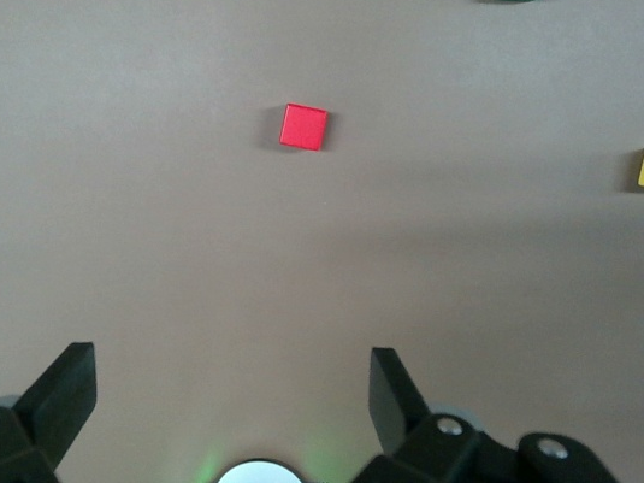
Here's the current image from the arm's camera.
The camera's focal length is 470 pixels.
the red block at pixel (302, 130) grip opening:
50 mm.
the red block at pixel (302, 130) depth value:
573 mm.
